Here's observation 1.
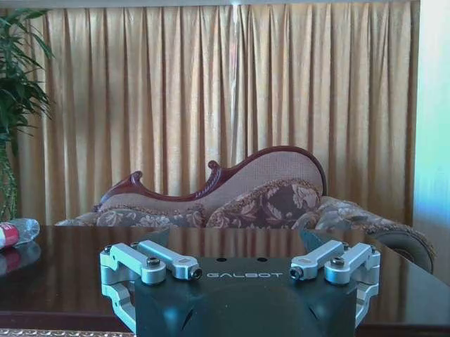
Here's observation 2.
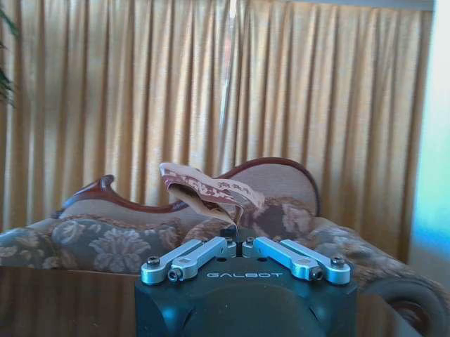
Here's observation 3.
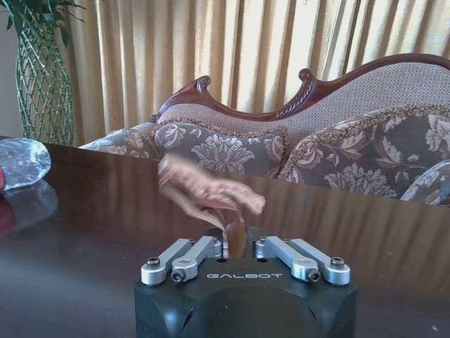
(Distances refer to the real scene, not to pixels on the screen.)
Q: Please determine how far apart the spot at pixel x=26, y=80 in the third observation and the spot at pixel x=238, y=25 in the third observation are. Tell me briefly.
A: 1.4 meters or so.
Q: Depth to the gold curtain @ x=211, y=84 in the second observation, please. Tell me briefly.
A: Estimated at 2.2 meters.
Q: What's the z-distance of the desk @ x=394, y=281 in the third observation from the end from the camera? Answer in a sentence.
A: The depth is 0.5 meters.
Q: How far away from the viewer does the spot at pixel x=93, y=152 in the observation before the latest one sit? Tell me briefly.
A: 2.3 meters, roughly.
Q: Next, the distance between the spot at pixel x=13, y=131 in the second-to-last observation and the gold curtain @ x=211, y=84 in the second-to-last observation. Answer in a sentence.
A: That's roughly 1.7 meters.
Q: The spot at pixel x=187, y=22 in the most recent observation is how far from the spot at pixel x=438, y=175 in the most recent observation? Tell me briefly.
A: Approximately 1.8 meters.
